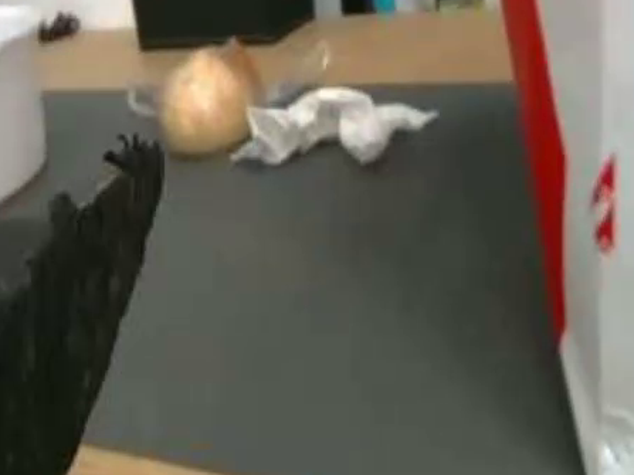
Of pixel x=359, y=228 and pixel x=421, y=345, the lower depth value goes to pixel x=421, y=345.
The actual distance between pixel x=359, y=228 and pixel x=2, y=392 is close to 33.7 cm.
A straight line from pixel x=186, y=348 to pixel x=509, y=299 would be 15.9 cm long.
